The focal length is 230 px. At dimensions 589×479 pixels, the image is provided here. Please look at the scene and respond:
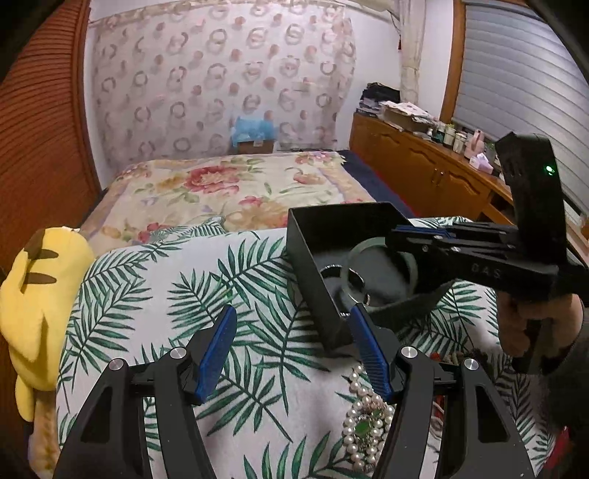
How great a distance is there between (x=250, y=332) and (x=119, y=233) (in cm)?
70.6

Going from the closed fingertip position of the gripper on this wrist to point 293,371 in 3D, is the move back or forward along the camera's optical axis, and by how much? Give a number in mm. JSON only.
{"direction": "forward", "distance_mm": 30}

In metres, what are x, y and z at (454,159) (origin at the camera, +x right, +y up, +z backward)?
(0.990, 0.565, -1.065)

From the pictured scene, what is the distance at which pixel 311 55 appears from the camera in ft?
4.588

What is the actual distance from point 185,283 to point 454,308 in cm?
30.2

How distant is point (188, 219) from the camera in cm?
73.6

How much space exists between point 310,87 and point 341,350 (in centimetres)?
208.1

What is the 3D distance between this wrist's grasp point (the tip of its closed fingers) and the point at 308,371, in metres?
0.069

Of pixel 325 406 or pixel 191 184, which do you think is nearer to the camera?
pixel 325 406

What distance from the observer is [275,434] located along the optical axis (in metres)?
0.122

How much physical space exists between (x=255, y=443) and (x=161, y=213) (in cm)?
85.2

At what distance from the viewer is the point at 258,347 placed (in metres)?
0.174

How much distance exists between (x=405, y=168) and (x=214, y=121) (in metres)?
1.587

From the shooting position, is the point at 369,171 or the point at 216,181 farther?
the point at 369,171

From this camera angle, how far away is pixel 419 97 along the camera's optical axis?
1.490 meters

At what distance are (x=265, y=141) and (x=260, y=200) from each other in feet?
3.590

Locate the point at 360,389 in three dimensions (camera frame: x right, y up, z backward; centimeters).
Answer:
(5.1, -10.8, -14.8)

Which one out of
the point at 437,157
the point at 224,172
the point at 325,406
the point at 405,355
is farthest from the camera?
the point at 437,157

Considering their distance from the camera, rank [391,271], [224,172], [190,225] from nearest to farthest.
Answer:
[391,271] → [190,225] → [224,172]

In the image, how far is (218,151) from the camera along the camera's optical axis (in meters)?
1.785

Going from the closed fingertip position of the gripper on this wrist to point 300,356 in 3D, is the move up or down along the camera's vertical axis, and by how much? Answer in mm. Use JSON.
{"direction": "down", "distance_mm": 51}

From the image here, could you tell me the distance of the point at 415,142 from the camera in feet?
4.359

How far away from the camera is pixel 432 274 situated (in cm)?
15.9

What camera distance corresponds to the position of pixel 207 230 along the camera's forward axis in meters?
0.553

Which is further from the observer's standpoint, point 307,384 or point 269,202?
point 269,202

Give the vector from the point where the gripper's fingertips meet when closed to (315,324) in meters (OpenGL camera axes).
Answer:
(0.019, -0.030, -0.061)

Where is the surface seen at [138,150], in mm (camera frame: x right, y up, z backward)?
(-1344, 871, -1479)
